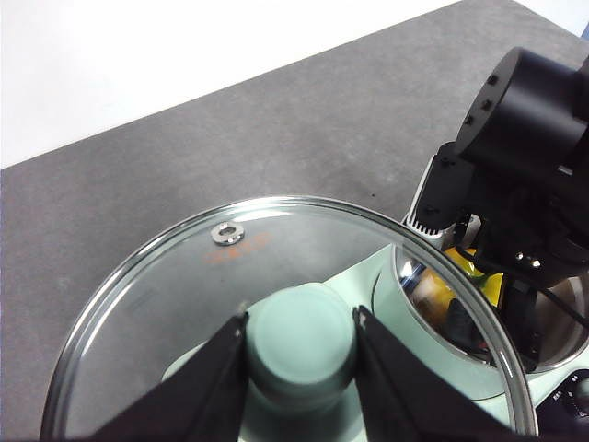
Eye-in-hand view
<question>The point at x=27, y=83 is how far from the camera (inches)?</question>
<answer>Depth: 18.7 inches.</answer>
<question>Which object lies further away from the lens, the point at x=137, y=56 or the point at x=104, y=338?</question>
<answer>The point at x=137, y=56 lies farther out.</answer>
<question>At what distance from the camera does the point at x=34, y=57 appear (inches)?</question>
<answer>Estimated at 18.1 inches.</answer>
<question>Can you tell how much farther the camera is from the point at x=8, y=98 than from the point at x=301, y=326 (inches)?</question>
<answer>That's about 14.4 inches.</answer>
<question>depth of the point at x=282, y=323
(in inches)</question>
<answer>Roughly 4.2 inches.</answer>
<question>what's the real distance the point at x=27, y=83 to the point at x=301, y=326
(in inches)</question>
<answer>Around 20.3 inches, point to point.</answer>
